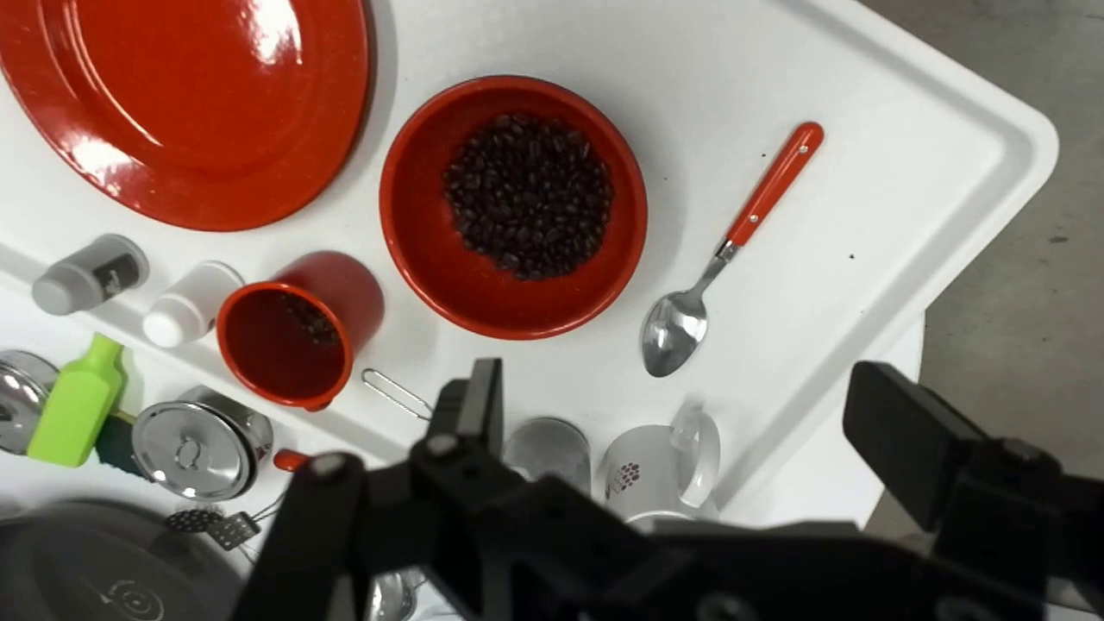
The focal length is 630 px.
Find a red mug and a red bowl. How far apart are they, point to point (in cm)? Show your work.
Red mug: pixel (300, 320), depth ≈ 48.3 cm
Red bowl: pixel (511, 309), depth ≈ 43.6 cm
Gap across the image ≈ 16.4 cm
Depth gap = 48.3 - 43.6 = 4.7 cm
Distance = sqrt(gap across the image^2 + depth gap^2) = sqrt(16.4^2 + 4.7^2) = 17.1 cm
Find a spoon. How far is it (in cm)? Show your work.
Pixel: (676, 322)
Edge pixels: (645, 367), (820, 126)
Span in pixels = sqrt((820 - 645)^2 + (367 - 126)^2) = 298 px
Physical span ≈ 20.1 cm
Depth = focal length * physical span / span in pixels = 630 * 20.1 / 298 = 42.5 cm
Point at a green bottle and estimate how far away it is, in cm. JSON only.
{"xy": [90, 378], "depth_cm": 50.1}
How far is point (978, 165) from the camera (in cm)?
39.4
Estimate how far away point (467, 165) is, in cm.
42.3
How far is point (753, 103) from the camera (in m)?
0.40
